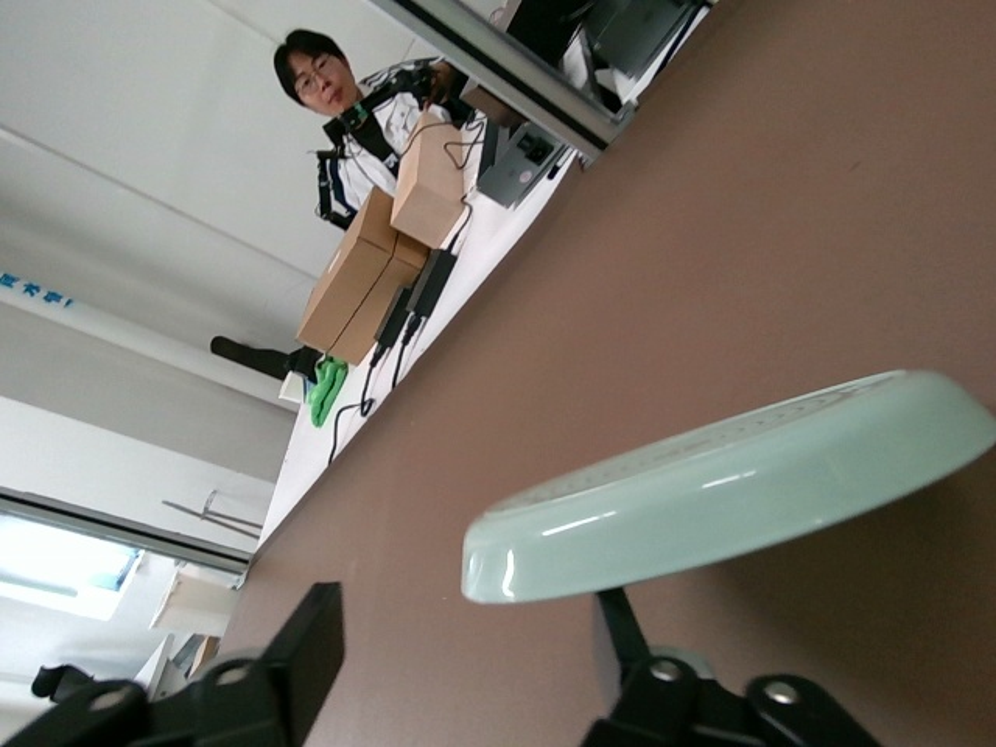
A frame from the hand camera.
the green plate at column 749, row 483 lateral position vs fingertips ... 6cm right
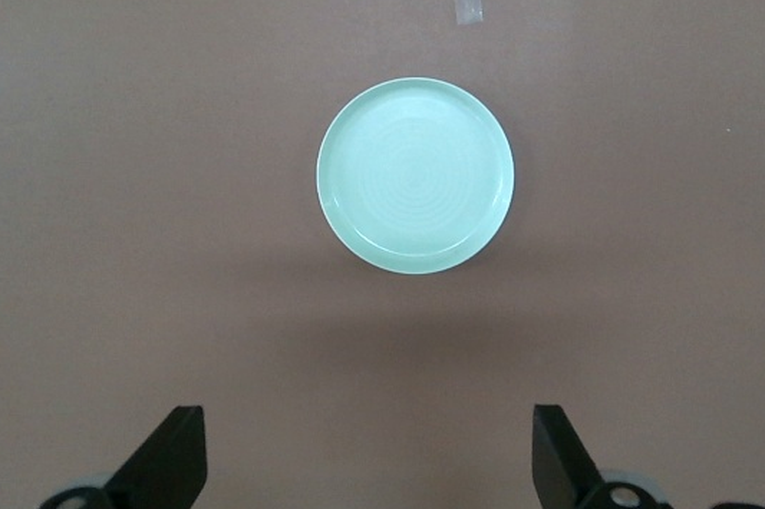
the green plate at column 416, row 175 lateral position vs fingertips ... 2cm right
